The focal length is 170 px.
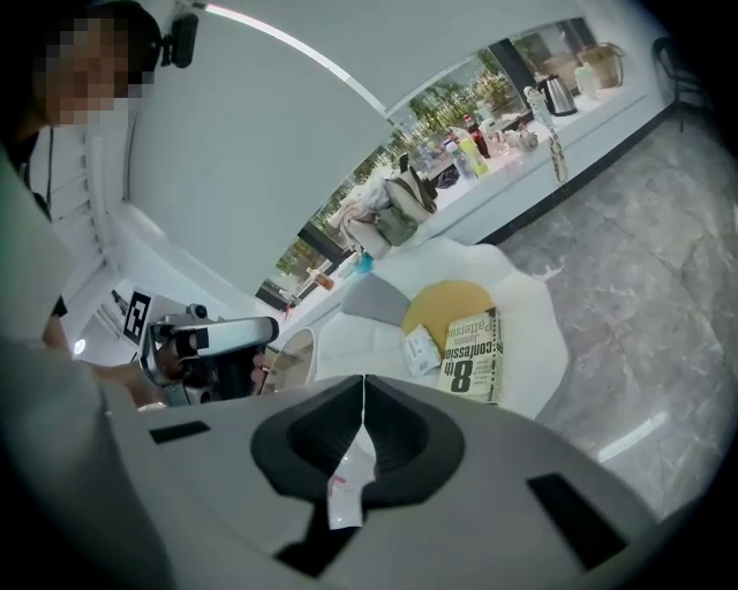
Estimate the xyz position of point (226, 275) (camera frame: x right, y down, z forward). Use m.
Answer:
(-1.290, -0.137, 1.331)

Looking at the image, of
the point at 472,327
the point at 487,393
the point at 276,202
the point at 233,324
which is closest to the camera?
the point at 233,324

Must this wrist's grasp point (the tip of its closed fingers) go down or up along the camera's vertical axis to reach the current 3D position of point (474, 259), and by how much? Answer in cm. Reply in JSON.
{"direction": "up", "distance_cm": 17.6}

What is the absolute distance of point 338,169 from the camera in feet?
2.63

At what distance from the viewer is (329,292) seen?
119.3cm

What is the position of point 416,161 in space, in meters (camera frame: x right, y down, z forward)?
(0.354, -0.931, 1.059)

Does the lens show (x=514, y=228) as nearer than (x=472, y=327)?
No

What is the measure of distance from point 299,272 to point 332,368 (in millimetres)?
1220

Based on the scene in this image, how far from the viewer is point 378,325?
77.6 centimetres

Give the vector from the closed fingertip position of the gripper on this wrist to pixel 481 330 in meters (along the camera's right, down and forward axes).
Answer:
(0.319, 0.055, 0.315)

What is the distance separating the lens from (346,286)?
3.546ft

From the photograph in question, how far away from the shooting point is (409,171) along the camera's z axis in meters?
0.64

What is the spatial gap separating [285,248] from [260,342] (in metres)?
1.16

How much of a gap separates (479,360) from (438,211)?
665mm

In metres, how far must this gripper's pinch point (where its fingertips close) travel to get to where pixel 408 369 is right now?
0.55

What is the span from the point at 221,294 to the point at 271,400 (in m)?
1.79

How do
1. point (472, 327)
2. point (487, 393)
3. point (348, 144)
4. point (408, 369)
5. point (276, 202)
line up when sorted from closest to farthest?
point (487, 393)
point (472, 327)
point (408, 369)
point (348, 144)
point (276, 202)

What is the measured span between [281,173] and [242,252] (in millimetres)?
713

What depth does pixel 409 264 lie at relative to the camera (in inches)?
31.58

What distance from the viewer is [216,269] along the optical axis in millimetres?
1279

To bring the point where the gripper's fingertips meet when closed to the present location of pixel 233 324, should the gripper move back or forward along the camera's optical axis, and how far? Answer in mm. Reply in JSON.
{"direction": "forward", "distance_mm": 29}

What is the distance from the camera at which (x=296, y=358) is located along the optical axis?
41.78 inches

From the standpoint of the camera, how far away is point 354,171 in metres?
0.84

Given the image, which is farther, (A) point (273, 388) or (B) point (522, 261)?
(A) point (273, 388)

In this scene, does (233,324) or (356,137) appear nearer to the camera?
(233,324)

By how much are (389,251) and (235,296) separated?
57.78 inches

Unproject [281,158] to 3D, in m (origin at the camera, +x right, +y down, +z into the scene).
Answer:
(-0.466, -0.721, 0.752)
